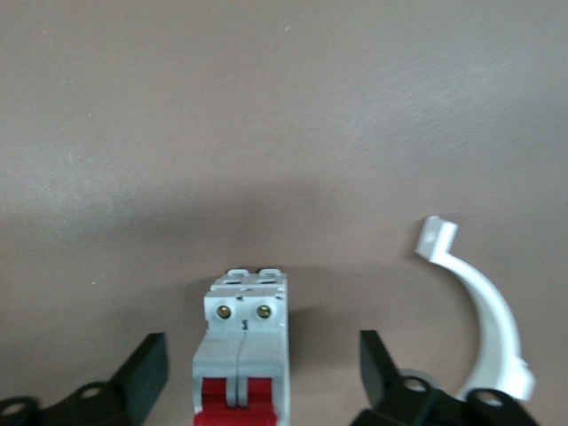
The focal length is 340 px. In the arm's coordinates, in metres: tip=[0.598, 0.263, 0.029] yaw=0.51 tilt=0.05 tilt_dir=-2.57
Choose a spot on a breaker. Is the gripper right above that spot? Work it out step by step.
Breaker: pixel (241, 359)
Going straight down, the gripper lands at: (263, 339)
Gap right in the image ≈ -0.006 m
Gap up in the image ≈ 0.007 m (measured in the arm's xy plane; from this camera angle, the point appears below the landing spot)
Image right, in the arm's axes = (cos(yaw), sin(yaw)) = (cos(0.51), sin(0.51)) = (0.873, 0.488)
Image up, in the arm's axes = (-sin(yaw), cos(yaw)) = (-0.488, 0.873)
Move = gap right × image right + gap up × image up = -0.006 × (0.873, 0.488) + 0.007 × (-0.488, 0.873) = (-0.009, 0.003) m
New position = tip + move = (0.598, 0.263) + (-0.009, 0.003) = (0.589, 0.266) m
Distance to move = √((-0.009)² + 0.003²) = 0.009 m
Lined up (within 0.02 m)? 0.009 < 0.02, so yes
